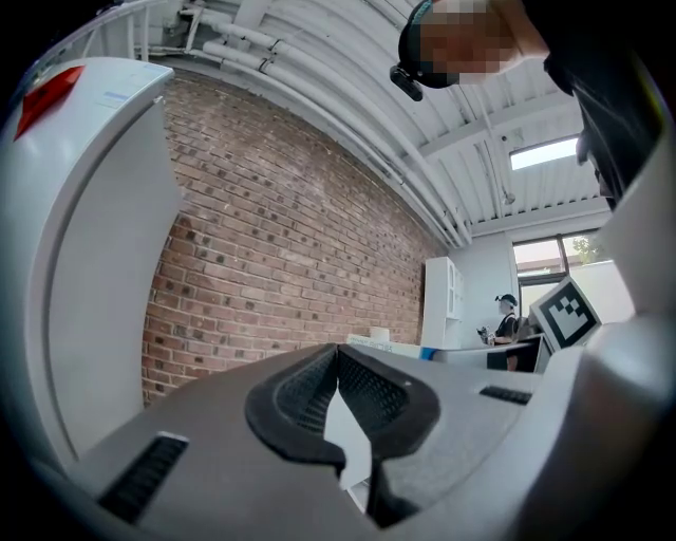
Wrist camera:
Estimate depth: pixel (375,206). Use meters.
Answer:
It's roughly 1.382 m from the lens.
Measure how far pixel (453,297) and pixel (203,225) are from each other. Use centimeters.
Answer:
228.8 cm or so.
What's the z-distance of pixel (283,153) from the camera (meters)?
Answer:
Somewhere near 0.871 m.
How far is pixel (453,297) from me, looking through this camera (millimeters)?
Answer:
The camera is 1603 mm from pixel (453,297).
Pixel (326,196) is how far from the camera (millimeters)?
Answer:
About 1049 mm.
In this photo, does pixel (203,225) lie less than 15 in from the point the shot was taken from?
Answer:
no
